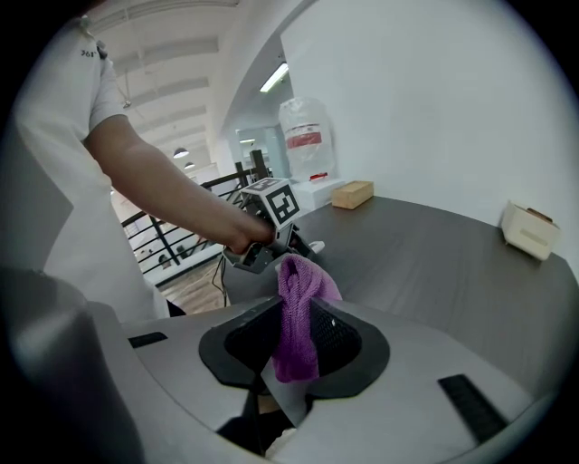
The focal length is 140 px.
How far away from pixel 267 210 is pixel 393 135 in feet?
2.226

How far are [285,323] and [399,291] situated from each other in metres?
0.243

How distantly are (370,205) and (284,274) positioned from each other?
61.7 cm

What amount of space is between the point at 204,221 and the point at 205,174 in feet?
18.362

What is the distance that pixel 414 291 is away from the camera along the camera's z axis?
0.654ft

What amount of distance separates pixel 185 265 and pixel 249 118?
3.911 m

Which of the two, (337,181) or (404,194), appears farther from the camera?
(337,181)

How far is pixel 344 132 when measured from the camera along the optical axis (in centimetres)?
64.5

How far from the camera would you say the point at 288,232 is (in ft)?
0.748

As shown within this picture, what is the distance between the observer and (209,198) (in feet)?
0.548

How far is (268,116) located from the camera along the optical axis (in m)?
3.288

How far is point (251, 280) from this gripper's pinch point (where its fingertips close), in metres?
0.247

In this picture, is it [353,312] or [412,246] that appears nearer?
[353,312]

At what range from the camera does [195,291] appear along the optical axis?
1272mm

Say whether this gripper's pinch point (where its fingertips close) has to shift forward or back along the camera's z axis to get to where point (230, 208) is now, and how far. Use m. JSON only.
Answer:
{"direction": "forward", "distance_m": 0.075}

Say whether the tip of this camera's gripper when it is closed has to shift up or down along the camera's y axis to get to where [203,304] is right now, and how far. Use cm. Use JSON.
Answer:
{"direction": "down", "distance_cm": 69.9}

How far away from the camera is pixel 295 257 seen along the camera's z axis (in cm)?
11.5

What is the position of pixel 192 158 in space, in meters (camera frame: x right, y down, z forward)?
(-3.654, -2.518, 3.844)

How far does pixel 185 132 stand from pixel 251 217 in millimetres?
5713

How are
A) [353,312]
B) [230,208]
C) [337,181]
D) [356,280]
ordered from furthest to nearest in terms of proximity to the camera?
[337,181]
[356,280]
[230,208]
[353,312]

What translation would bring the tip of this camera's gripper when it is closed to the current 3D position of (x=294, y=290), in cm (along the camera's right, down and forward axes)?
(0.6, -0.3, -0.2)

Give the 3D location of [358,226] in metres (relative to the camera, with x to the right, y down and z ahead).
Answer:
(0.221, -0.011, 0.452)

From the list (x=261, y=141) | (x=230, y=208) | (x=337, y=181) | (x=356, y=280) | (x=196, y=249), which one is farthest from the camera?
(x=261, y=141)

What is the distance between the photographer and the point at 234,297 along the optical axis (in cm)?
27.7

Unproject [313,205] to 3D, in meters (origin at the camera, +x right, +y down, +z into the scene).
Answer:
(0.093, -0.122, 0.687)

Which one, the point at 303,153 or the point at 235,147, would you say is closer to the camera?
the point at 303,153

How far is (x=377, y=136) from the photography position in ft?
1.717
